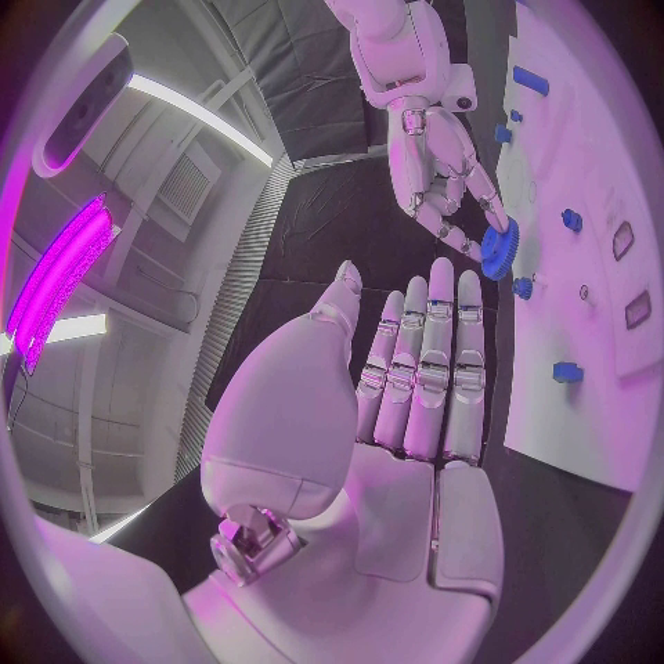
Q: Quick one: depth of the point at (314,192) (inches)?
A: 43.4 inches
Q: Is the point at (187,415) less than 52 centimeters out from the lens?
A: no
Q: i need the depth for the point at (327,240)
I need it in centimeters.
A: 96.6 centimeters
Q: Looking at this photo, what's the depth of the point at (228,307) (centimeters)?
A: 122.6 centimeters
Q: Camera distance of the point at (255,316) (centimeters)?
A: 104.5 centimeters
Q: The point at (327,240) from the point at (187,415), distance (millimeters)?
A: 1488 millimeters
